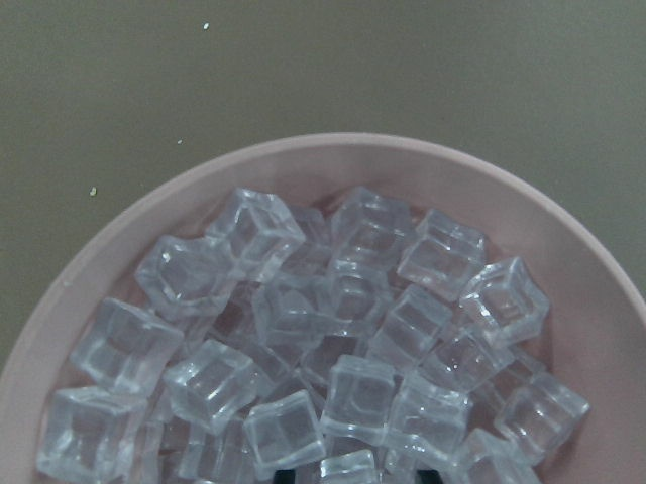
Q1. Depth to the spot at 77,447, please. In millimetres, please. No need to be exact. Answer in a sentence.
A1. From the lens, the spot at 77,447 is about 139mm away.

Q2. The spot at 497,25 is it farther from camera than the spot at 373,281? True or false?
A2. True

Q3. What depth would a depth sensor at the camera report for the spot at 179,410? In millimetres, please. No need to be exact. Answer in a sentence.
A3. Seen from the camera, the spot at 179,410 lies at a depth of 161mm.

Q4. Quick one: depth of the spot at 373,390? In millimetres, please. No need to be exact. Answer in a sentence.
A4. The spot at 373,390 appears at a camera distance of 165mm.

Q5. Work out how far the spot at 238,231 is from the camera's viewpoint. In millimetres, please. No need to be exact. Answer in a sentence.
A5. The z-distance from the camera to the spot at 238,231 is 150mm.

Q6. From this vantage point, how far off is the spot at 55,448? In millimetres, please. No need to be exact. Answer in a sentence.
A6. Measured from the camera, the spot at 55,448 is 139mm away.

